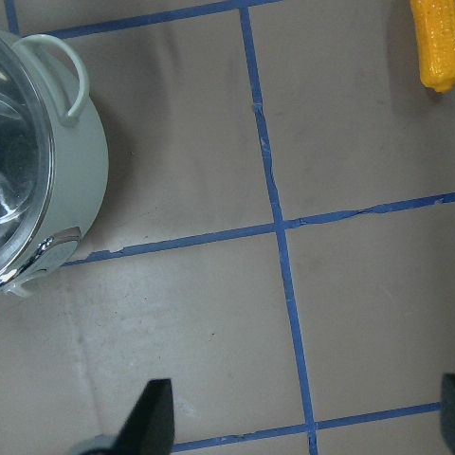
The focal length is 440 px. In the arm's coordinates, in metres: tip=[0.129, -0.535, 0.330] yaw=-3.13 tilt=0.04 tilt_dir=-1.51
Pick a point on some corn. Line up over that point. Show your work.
Corn: pixel (441, 43)
Where the gripper would land: (284, 265)
Offset right in the image: about 0.155 m
Offset up in the image: about 0.220 m
Image right, in the arm's axes = (cos(yaw), sin(yaw)) = (cos(-3.13), sin(-3.13)) = (-1.000, -0.012)
Image up, in the arm's axes = (-sin(yaw), cos(yaw)) = (0.012, -1.000)
Move = offset right * image right + offset up * image up = 0.155 * (-1.000, -0.012) + 0.220 * (0.012, -1.000) = (-0.152, -0.222) m
Target = tip + move = (0.129, -0.535) + (-0.152, -0.222) = (-0.023, -0.757) m
Distance to move = sqrt((-0.152)^2 + (-0.222)^2) = 0.269 m
Lined up to begin with (within 0.02 m)? 0.269 >= 0.02, so no
